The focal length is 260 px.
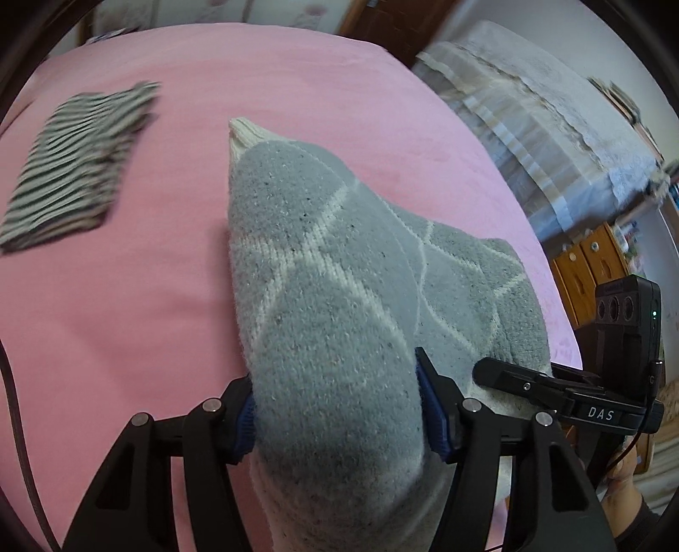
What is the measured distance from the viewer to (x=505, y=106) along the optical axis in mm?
872

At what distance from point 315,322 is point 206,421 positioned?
50mm

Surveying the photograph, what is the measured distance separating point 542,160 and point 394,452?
129.1 centimetres

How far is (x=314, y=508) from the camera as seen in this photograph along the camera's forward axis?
0.068 meters

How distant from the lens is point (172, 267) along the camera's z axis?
220mm

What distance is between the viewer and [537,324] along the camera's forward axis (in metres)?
0.160

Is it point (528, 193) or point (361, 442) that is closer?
point (361, 442)

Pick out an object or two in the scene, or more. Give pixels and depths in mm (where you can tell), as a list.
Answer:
- striped folded cloth [76, 161]
- pink bedsheet [148, 297]: 200 mm

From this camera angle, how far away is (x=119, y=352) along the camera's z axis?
170 millimetres

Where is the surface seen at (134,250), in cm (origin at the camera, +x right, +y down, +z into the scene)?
(-21.3, -3.8, 20.9)

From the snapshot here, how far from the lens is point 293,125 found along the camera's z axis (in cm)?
38.0

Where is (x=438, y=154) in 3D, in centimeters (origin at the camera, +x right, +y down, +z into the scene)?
(23.3, -31.0, 52.4)

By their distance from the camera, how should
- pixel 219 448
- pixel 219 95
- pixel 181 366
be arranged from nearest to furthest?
pixel 219 448 → pixel 181 366 → pixel 219 95

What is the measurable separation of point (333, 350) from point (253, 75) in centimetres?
64.5

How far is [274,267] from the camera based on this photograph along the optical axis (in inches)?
4.10

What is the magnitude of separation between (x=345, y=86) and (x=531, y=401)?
73.1 centimetres

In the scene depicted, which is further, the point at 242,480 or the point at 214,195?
the point at 214,195

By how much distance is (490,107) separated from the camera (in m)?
0.936
